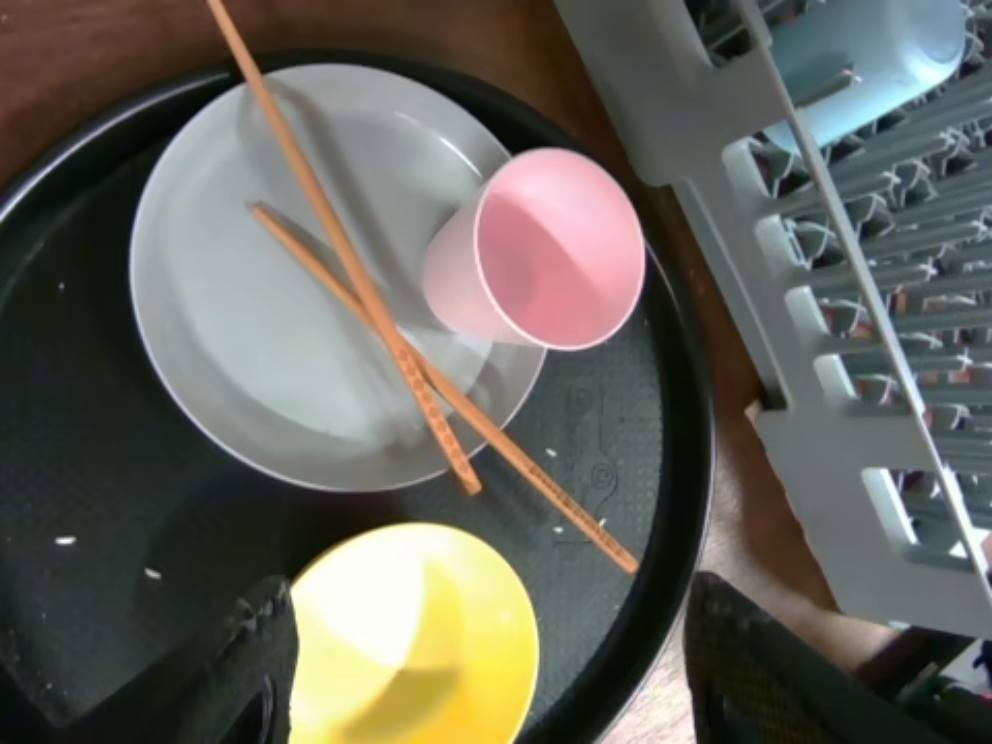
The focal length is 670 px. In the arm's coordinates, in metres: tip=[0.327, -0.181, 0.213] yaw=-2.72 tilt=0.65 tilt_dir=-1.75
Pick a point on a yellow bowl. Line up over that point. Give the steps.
Yellow bowl: at (418, 660)
Going straight down, the gripper lands at: (299, 480)
Offset right in the picture ≈ 0.060 m
Offset up in the picture ≈ -0.087 m
Picture right, in the arm's axes = (cos(yaw), sin(yaw)) = (cos(-2.72), sin(-2.72)) = (-0.912, -0.409)
Picture up, in the arm's axes = (-sin(yaw), cos(yaw)) = (0.409, -0.912)
Move = offset right × picture right + offset up × picture up = 0.060 × (-0.912, -0.409) + (-0.087) × (0.409, -0.912) = (-0.090, 0.055) m
Goal = tip + move = (0.327, -0.181) + (-0.090, 0.055) = (0.237, -0.126) m
Distance to move = √((-0.090)² + 0.055²) = 0.105 m
Lined up to begin with (within 0.02 m)? 0.105 ≥ 0.02, so no
